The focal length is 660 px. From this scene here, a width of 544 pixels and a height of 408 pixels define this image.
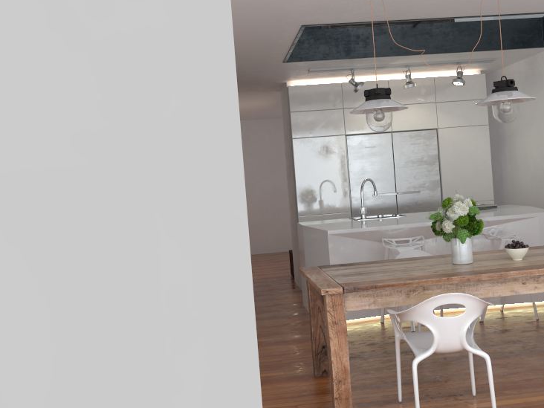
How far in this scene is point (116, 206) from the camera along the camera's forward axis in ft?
5.61

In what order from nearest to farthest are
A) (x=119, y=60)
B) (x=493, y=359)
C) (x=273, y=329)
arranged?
(x=119, y=60), (x=493, y=359), (x=273, y=329)

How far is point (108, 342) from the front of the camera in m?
1.72

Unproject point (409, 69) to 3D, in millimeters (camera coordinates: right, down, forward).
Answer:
(1588, -1549, 7532)

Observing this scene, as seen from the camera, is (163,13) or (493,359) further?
(493,359)

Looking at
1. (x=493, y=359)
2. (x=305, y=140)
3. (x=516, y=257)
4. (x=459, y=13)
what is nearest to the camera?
(x=516, y=257)

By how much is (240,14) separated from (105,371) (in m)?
3.29

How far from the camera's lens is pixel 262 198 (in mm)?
12318

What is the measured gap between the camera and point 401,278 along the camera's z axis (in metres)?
3.80

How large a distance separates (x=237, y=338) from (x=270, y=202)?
34.7ft

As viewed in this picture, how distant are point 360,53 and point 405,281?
135 inches

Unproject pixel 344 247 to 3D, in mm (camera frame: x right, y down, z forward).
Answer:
(648, 391, 5877)

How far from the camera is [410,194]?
25.8 ft

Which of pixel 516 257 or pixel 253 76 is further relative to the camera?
pixel 253 76

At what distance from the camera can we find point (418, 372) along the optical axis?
439 centimetres

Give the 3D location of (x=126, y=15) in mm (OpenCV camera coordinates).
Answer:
(-373, -486, 1698)

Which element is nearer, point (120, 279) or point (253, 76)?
point (120, 279)

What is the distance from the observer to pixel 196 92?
67.6 inches

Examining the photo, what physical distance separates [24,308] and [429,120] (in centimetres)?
675

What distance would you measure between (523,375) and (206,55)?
3.35 meters

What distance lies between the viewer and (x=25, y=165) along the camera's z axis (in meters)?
1.69

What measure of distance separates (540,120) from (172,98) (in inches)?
249

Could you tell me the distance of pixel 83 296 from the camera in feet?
5.61
